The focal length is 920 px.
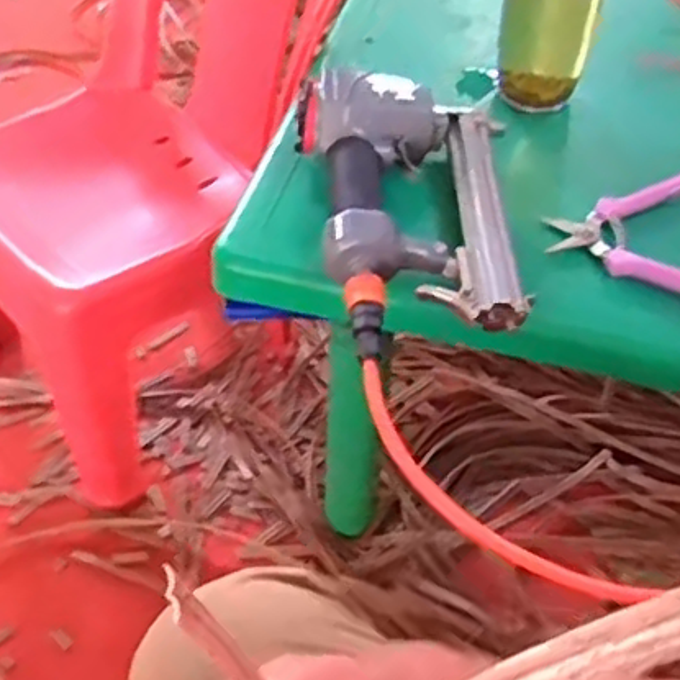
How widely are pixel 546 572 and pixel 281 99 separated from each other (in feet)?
1.832

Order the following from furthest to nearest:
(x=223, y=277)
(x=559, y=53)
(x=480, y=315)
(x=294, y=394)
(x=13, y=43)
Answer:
(x=13, y=43) → (x=294, y=394) → (x=559, y=53) → (x=223, y=277) → (x=480, y=315)

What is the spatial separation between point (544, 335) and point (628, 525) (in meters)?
0.535

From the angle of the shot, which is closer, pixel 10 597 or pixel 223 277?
pixel 223 277

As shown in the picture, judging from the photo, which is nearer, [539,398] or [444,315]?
[444,315]

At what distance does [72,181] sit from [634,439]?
754 millimetres

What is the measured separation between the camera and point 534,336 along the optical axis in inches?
25.86

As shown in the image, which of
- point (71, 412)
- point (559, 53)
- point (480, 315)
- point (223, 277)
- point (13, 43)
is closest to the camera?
point (480, 315)

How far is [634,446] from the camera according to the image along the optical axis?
115.8 cm

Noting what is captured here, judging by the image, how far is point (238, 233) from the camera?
689mm

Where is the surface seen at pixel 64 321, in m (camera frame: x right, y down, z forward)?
(-0.266, -0.017, 0.875)

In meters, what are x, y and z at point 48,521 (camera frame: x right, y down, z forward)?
(-0.337, 0.210, 1.045)

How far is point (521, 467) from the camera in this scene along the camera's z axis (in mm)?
1141

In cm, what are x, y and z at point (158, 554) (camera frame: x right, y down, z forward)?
(-20.8, 24.5, 104.0)

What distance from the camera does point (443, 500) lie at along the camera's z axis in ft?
1.710

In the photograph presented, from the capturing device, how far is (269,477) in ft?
3.651

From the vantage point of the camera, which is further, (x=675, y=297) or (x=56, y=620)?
(x=56, y=620)

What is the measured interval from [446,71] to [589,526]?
0.557 m

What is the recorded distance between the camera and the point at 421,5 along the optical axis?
1006mm

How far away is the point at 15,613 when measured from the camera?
3.247 feet

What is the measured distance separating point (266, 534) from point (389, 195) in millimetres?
480

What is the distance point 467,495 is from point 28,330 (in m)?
0.548

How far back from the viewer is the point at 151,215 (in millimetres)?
985
